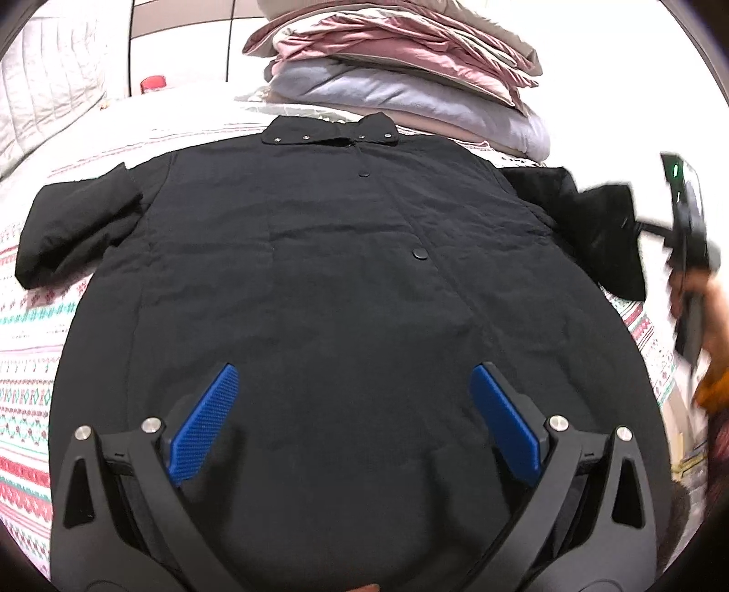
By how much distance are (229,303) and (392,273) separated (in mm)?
119

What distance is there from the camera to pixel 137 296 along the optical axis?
156 mm

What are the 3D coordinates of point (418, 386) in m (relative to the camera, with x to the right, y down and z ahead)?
(0.038, 0.054, 0.152)

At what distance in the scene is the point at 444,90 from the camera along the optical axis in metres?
0.625

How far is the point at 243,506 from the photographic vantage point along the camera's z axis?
9.4cm

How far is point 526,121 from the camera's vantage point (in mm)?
669

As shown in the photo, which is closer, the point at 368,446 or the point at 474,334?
the point at 368,446

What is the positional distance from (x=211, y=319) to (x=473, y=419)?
0.168 metres

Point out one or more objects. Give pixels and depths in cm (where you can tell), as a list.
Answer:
- patterned bed cover [32,346]
- black quilted coat [346,283]: 19.6 cm

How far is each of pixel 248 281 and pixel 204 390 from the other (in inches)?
4.30

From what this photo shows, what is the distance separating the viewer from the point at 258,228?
8.70 inches

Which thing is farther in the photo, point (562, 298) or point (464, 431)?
point (562, 298)

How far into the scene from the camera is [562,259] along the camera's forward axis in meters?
0.274

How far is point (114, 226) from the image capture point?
18.6cm

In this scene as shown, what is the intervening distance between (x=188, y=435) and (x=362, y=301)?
0.140 m

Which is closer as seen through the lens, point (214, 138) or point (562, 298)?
point (562, 298)

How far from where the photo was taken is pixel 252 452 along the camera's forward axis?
0.114 meters

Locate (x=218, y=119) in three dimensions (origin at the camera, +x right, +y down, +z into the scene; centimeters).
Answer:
(-36.3, -47.0, 59.6)
